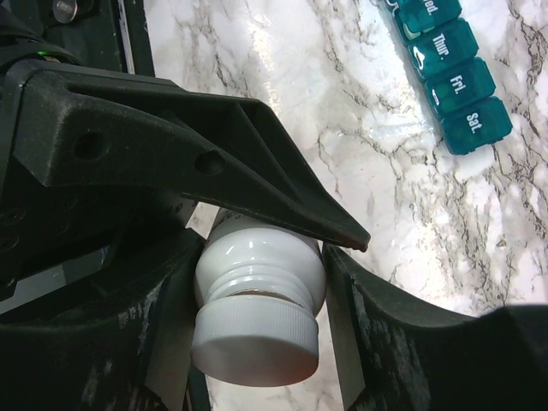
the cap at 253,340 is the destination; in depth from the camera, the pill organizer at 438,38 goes closer
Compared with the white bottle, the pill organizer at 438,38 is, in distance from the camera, farther.
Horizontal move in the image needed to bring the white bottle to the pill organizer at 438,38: right.
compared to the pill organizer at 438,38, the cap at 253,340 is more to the left in this shot.
